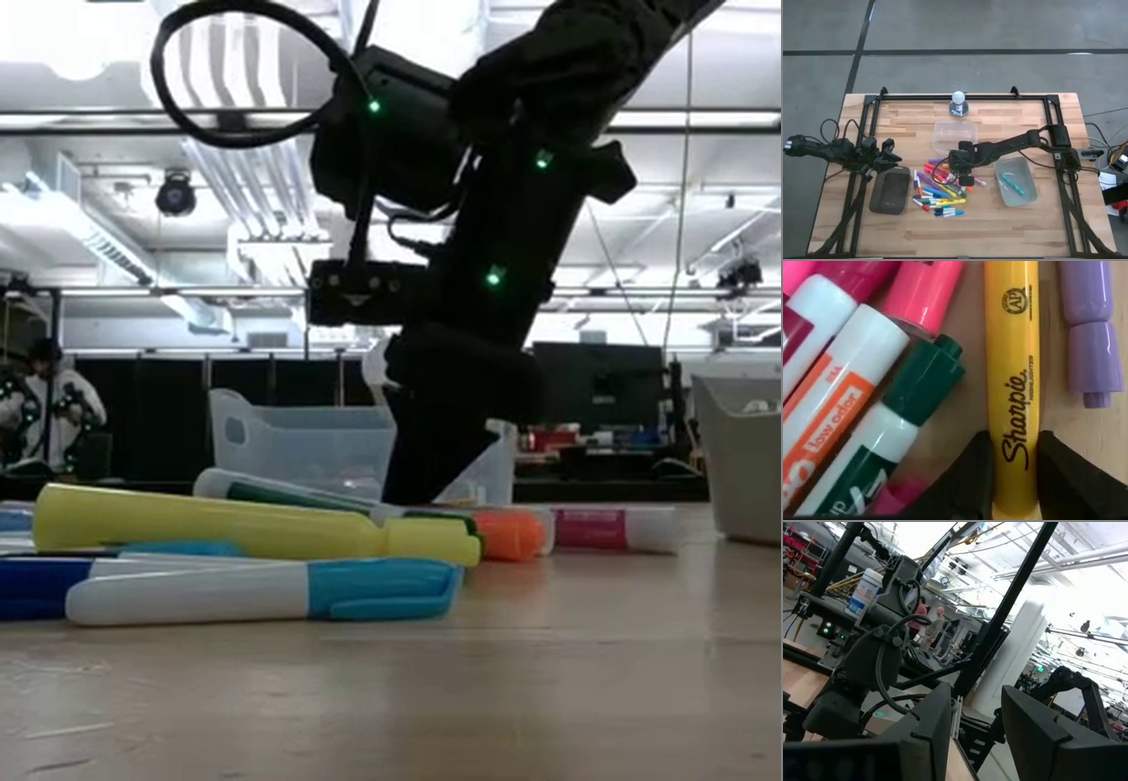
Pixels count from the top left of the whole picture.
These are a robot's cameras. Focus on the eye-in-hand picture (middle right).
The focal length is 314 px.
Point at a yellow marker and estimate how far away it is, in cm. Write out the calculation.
Location: (1010, 369)
Edges: (987, 398), (1040, 398)
Apparent size = 1040 - 987 = 53 px
Actual size ≈ 1.6 cm
Depth = focal length · actual size / apparent size = 314 · 1.6 / 53 = 9.5 cm
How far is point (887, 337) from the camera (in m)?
0.089
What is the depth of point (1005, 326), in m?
0.093
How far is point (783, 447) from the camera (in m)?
0.084
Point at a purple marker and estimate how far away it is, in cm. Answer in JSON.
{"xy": [1087, 321], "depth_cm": 10.3}
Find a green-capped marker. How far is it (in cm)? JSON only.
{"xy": [891, 441], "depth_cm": 9.0}
